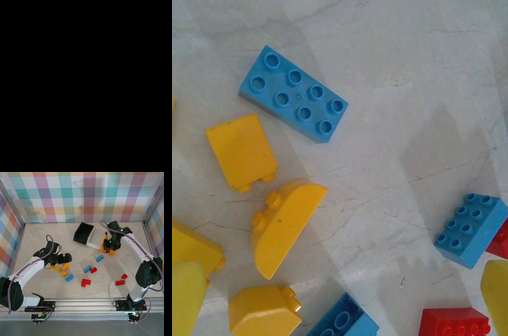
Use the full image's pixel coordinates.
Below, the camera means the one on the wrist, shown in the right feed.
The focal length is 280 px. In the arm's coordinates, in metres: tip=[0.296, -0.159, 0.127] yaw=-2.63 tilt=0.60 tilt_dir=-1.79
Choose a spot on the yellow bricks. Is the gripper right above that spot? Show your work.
Yellow bricks: pixel (242, 151)
Where the gripper would land: (287, 228)
Offset right in the picture ≈ -0.023 m
Offset up in the picture ≈ 0.045 m
Picture right, in the arm's axes = (cos(yaw), sin(yaw)) = (cos(-2.63), sin(-2.63)) = (-0.872, -0.490)
Picture up, in the arm's axes = (-sin(yaw), cos(yaw)) = (0.490, -0.872)
Move = offset right × picture right + offset up × picture up = -0.023 × (-0.872, -0.490) + 0.045 × (0.490, -0.872) = (0.042, -0.028) m
New position = tip + move = (0.296, -0.159) + (0.042, -0.028) = (0.338, -0.187) m
Distance to move = √(0.042² + (-0.028)²) = 0.050 m
Lined up (within 0.02 m)? 0.050 ≥ 0.02, so no
